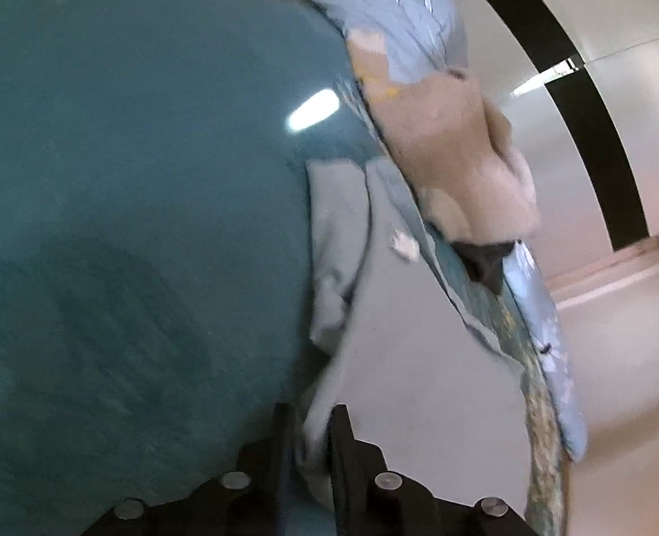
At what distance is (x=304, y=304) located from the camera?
0.16 metres

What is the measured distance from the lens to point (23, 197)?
3.09 inches

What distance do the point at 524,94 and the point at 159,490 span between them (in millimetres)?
1982

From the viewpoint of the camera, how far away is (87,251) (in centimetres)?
9.3

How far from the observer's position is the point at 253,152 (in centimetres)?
18.3

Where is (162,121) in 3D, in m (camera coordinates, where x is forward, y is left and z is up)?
(0.140, 0.076, 0.072)

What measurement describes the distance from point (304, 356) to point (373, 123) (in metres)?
0.34

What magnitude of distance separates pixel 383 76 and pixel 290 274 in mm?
408

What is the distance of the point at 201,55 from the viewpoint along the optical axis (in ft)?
0.62

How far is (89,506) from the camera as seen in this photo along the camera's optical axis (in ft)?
0.20

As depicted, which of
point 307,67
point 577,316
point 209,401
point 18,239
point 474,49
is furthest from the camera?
point 577,316

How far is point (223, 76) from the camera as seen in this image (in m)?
0.20

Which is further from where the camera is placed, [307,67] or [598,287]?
[598,287]

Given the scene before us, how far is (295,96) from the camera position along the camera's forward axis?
0.866 feet

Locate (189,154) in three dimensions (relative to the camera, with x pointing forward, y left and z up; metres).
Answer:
(0.145, 0.063, 0.054)

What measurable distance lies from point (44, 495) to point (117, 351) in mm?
50

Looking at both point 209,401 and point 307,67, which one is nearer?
point 209,401
